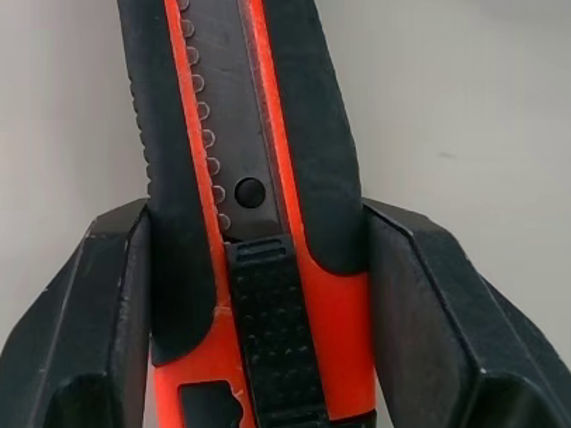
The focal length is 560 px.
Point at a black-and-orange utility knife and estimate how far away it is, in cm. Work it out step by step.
Location: (260, 342)
Opposite edges: (149, 183), (357, 161)
Span in the image = sqrt((357 - 149)^2 + (183 - 161)^2) = 209 px
True span ≈ 3.4 cm
Distance from the camera = focal length * true span / span in the image = 560 * 3.4 / 209 = 9.1 cm
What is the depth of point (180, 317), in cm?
8.9
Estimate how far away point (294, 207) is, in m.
0.090
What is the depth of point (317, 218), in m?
0.089
